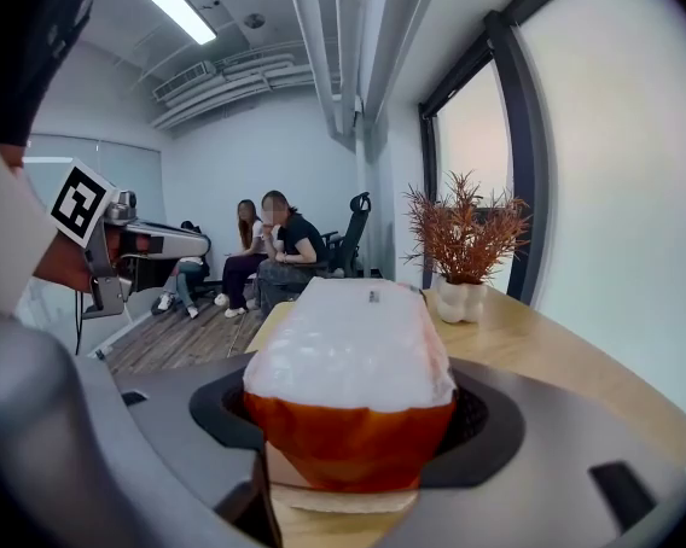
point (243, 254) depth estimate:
188.2 centimeters
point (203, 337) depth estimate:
151.3 centimeters
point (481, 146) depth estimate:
65.7 centimeters
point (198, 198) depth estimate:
226.0 centimeters
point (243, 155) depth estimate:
211.0 centimeters
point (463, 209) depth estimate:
24.0 centimeters
